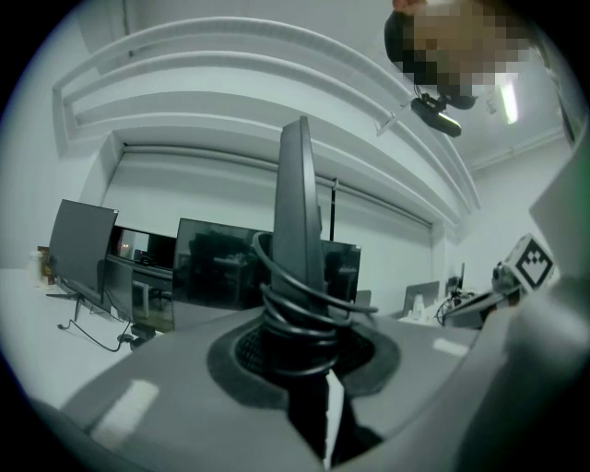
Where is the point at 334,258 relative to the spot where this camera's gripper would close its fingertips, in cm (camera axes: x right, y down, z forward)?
(11.7, 2.3, 35.3)

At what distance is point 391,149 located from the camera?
3.024 feet

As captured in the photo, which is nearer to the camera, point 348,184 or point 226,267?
point 226,267

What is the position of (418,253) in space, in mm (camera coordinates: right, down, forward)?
(1501, 209, 1392)

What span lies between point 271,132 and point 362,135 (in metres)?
0.651

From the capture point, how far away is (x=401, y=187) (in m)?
1.080

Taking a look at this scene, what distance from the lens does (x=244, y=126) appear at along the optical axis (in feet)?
2.187

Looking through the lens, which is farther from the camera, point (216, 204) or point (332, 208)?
point (332, 208)

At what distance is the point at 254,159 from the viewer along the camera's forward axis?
2.775ft

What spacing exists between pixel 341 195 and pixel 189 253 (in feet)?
3.479

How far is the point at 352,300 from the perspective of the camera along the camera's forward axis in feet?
1.552

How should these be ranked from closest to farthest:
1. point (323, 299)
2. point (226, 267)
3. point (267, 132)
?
point (323, 299) < point (226, 267) < point (267, 132)

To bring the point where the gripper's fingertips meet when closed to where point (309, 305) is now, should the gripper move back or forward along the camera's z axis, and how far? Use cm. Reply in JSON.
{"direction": "back", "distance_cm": 3.0}

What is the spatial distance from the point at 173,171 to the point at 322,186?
1.062 m

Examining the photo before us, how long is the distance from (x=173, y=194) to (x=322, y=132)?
41.53 inches

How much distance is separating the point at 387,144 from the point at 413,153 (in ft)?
1.006

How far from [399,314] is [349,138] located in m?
1.699

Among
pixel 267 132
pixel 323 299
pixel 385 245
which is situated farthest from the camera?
pixel 385 245

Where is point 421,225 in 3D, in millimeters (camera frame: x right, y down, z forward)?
(1678, -147, 1508)

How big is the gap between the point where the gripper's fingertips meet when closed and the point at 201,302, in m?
0.376

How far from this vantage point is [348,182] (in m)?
1.048

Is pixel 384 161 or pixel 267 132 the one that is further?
pixel 384 161

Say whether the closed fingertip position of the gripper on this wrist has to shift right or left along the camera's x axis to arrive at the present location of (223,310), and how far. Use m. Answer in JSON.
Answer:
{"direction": "left", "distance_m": 0.218}

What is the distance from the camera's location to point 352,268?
19.05 inches

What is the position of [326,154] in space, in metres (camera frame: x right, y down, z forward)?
(0.192, -0.537, 0.824)

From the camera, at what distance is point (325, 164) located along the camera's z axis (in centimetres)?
88.6

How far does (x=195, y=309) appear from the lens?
0.317 m
